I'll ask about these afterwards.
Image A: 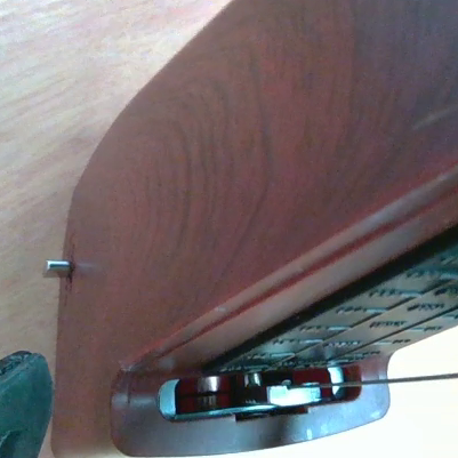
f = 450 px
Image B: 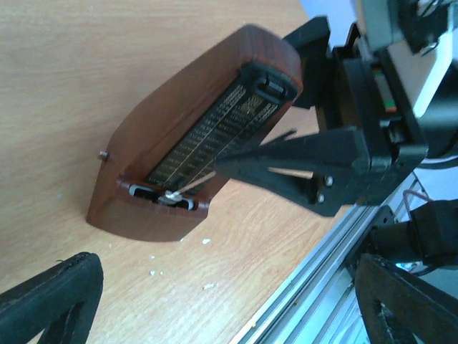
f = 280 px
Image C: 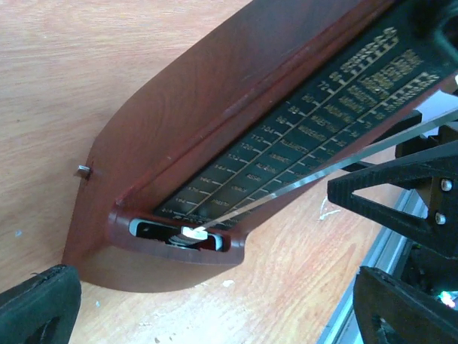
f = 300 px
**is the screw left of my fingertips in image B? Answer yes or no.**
No.

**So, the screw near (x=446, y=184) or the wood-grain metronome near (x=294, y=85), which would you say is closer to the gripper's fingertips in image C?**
wood-grain metronome

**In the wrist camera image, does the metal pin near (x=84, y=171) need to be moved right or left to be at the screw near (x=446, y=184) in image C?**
right

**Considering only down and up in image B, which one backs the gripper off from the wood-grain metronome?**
down

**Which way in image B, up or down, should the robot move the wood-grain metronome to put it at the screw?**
down

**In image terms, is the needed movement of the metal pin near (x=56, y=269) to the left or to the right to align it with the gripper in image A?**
right

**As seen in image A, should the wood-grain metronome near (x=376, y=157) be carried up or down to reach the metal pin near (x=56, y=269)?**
down

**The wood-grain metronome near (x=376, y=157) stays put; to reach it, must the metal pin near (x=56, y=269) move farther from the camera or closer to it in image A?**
closer

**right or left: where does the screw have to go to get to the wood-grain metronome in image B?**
left

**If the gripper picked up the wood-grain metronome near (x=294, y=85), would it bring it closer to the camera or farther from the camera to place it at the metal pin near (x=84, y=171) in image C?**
farther

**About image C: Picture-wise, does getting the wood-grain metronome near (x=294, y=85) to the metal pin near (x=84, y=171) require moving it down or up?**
down

